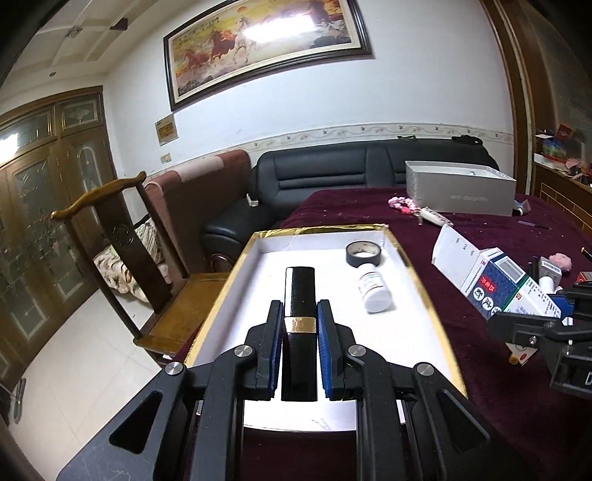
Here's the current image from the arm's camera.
Give me the range from the camera to the black tape roll located at (352,249). Use inches.
=> 13.7 inches
How much is the distance from the small white bottle located at (377,298) to the black tape roll located at (352,249)? Use inches.
=> 5.2 inches
Width across the small white bottle, please. Use inches.
=> 1.2 inches
